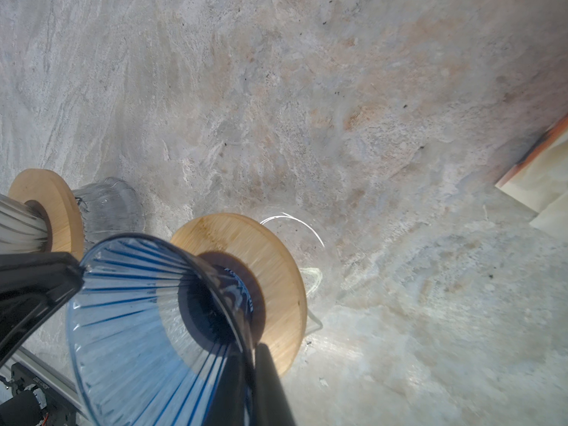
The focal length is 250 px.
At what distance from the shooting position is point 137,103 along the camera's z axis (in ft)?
0.999

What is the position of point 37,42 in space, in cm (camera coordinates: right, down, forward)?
(-39.9, -26.1, 35.9)

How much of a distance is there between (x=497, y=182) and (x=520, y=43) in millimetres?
88

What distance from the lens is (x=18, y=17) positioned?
36.9cm

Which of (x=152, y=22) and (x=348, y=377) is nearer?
(x=348, y=377)

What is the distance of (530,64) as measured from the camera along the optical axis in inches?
7.82

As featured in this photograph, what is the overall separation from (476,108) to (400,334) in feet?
0.581

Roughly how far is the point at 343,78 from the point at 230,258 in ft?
0.597

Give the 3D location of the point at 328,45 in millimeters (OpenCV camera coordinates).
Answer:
(38, -140, 234)

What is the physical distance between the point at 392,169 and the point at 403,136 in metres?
0.025

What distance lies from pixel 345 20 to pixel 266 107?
94 mm

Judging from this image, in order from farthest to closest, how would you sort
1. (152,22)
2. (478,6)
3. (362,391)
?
(152,22)
(362,391)
(478,6)

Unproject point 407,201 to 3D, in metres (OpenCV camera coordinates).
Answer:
(0.099, -0.009, 0.226)

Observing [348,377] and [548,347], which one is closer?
[548,347]

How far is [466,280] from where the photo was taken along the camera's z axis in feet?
0.720

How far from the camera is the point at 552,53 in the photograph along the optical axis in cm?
19.5

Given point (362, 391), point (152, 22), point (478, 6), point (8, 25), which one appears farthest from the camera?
point (8, 25)

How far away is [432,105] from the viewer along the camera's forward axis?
0.708ft

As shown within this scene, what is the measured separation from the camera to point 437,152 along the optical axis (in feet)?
0.714

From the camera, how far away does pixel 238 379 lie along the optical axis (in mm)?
73

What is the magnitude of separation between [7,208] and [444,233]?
36.2 cm

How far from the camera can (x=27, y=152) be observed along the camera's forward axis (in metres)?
0.388
